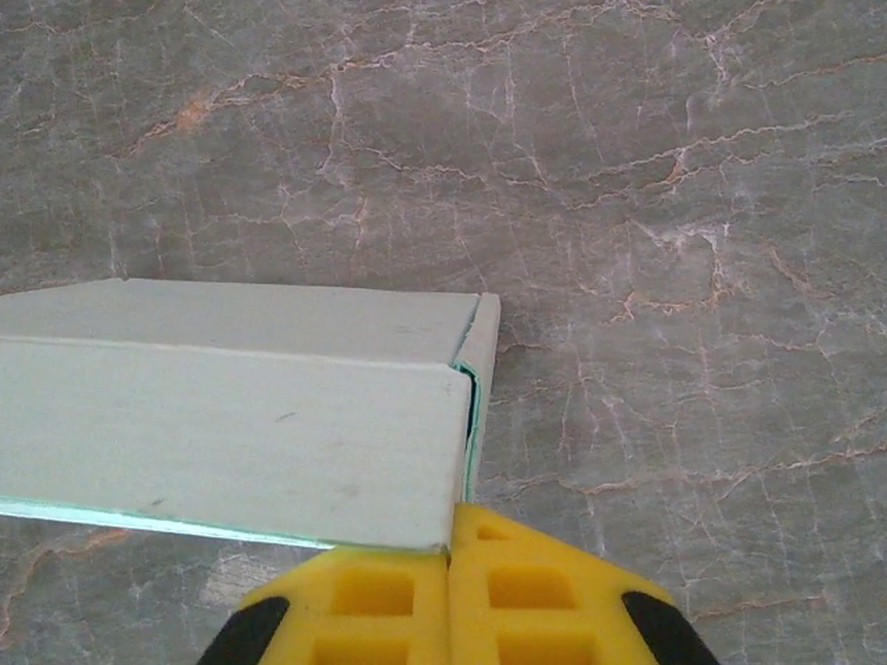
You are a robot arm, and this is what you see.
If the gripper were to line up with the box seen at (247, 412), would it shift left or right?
I'm going with left.
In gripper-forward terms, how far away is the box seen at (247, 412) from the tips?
0.009 meters ahead.
